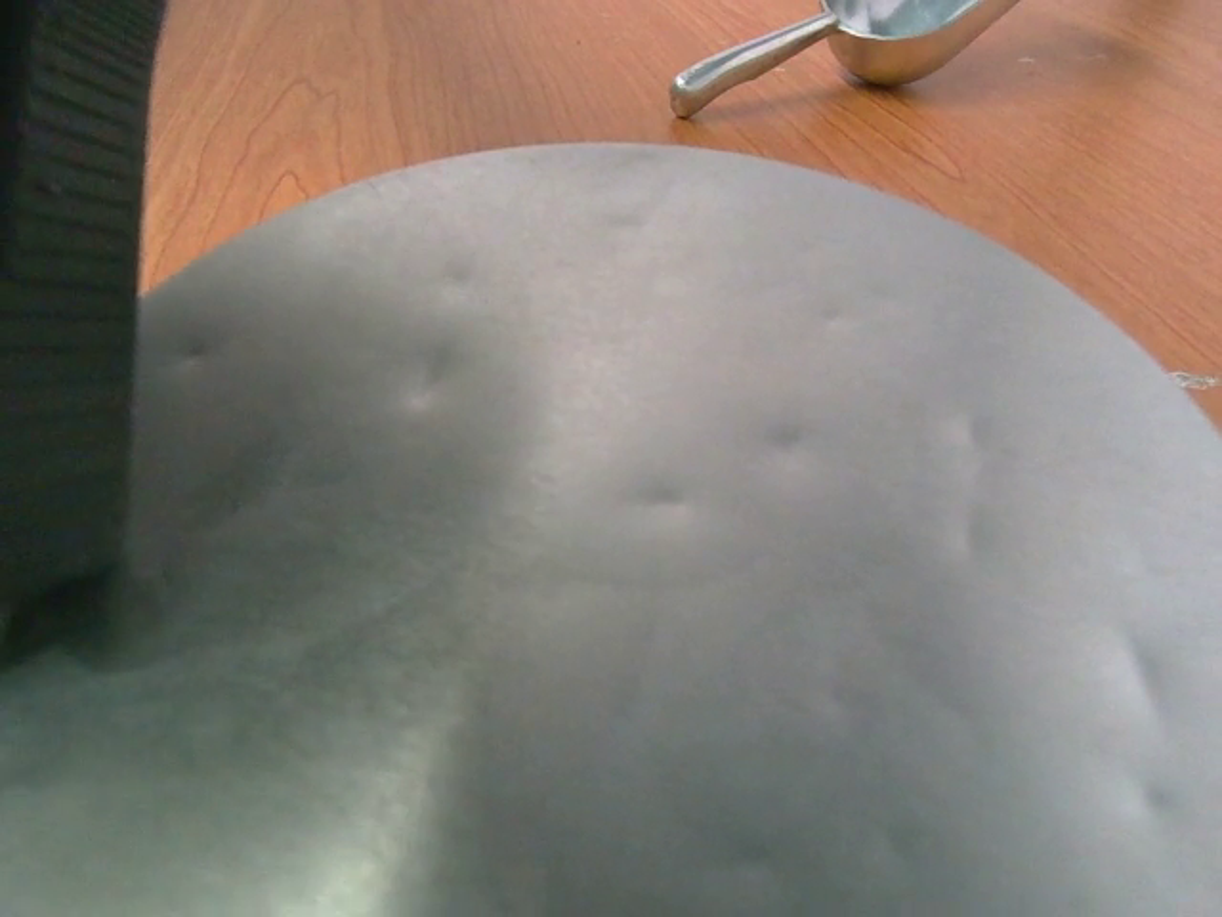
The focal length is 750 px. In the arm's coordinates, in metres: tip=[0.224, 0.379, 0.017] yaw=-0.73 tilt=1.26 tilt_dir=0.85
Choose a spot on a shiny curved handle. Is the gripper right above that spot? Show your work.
Shiny curved handle: pixel (722, 71)
Where the gripper would land: (620, 756)
Offset right in the picture ≈ 0.032 m
Offset up in the picture ≈ 0.230 m
Picture right, in the arm's axes = (cos(yaw), sin(yaw)) = (cos(-0.73), sin(-0.73)) = (0.745, -0.667)
Picture up, in the arm's axes = (-sin(yaw), cos(yaw)) = (0.667, 0.745)
Move = offset right * picture right + offset up * picture up = 0.032 * (0.745, -0.667) + 0.230 * (0.667, 0.745) = (0.177, 0.150) m
Target = tip + move = (0.224, 0.379) + (0.177, 0.150) = (0.401, 0.529) m
Length of the move = sqrt(0.177^2 + 0.150^2) = 0.232 m
Lined up (within 0.02 m)? 0.232 >= 0.02, so no
